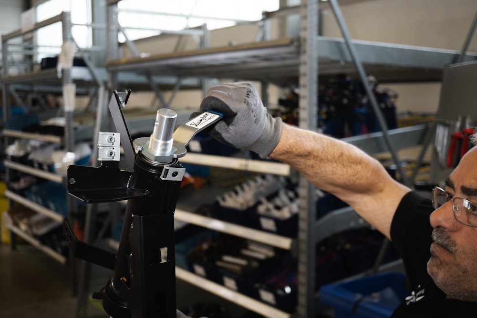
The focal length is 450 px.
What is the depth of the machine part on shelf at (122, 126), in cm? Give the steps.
Endpoints: (119, 91), (125, 170)
Physical size ~ 13.3 cm
Size in pixels = sqrt((125 - 119)**2 + (170 - 91)**2) = 79 px
Depth = focal length * physical size / size in pixels = 450 * 13.3 / 79 = 75.8 cm
